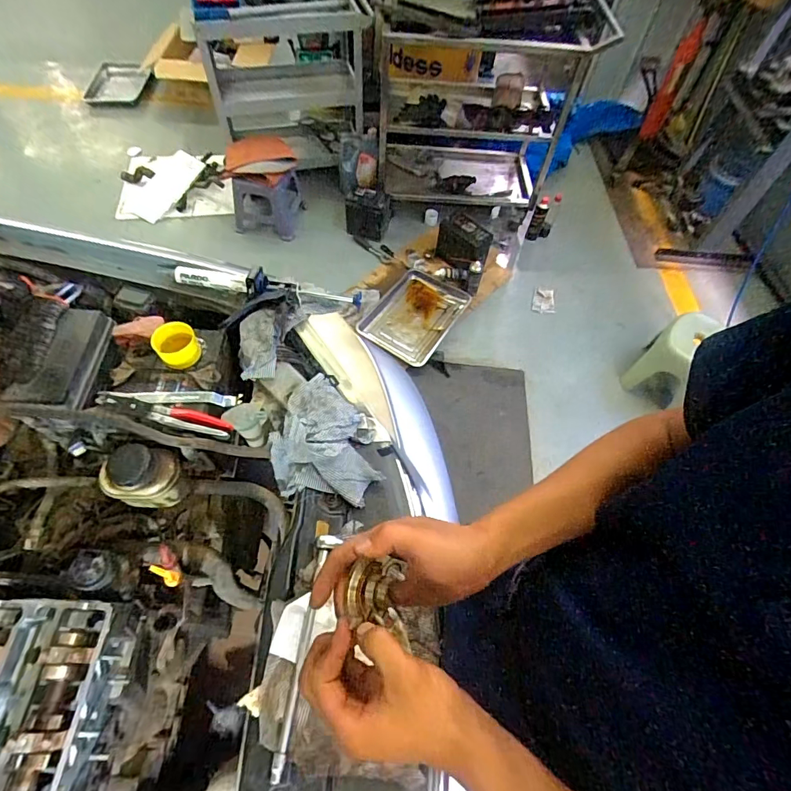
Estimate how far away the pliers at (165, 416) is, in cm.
74.1
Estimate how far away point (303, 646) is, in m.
0.586
